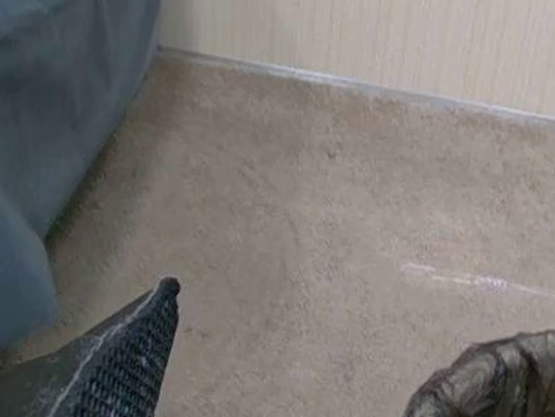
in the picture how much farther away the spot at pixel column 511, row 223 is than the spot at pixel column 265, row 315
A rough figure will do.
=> About 0.15 m.
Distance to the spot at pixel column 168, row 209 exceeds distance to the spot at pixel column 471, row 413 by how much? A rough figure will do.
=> About 0.54 m.
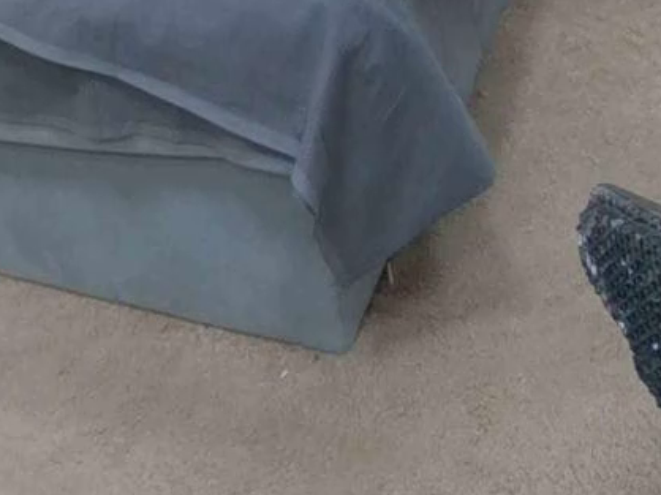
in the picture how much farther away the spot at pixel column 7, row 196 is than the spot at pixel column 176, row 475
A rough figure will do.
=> About 0.14 m.
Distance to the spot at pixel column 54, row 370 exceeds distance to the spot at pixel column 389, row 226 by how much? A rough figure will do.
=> About 0.14 m.
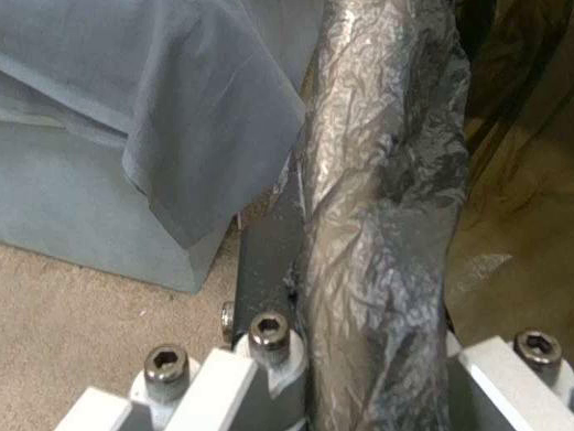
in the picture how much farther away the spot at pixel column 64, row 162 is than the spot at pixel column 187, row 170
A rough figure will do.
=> About 0.08 m.
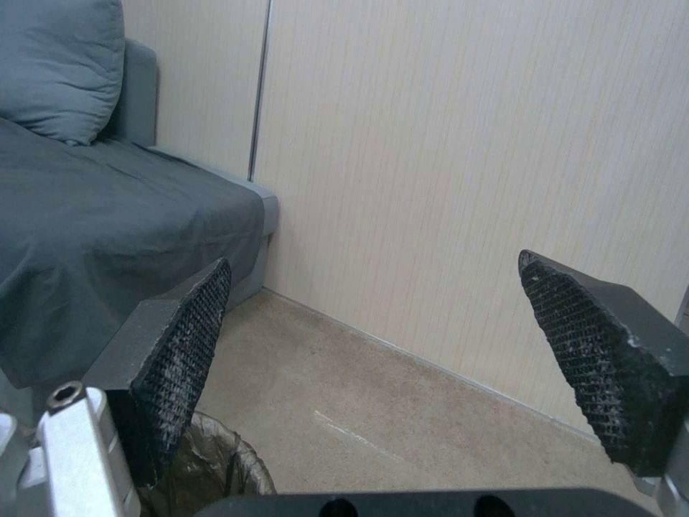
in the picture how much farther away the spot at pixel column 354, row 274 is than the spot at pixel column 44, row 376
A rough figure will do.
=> About 0.59 m.
